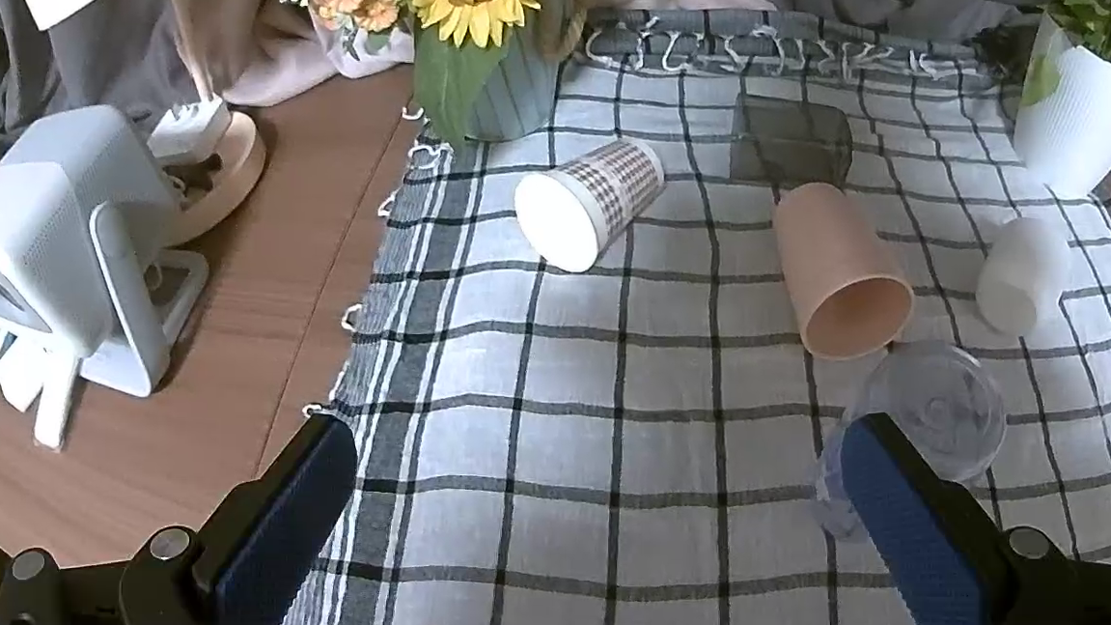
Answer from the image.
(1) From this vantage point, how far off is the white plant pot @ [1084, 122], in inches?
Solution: 15 inches.
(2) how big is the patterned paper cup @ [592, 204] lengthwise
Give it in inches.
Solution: 4 inches.
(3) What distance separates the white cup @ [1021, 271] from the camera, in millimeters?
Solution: 330 millimeters.
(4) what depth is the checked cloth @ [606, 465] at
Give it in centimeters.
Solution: 33 centimeters.
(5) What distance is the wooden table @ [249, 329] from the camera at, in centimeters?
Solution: 40 centimeters.
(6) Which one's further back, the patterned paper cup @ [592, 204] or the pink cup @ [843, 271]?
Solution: The patterned paper cup.
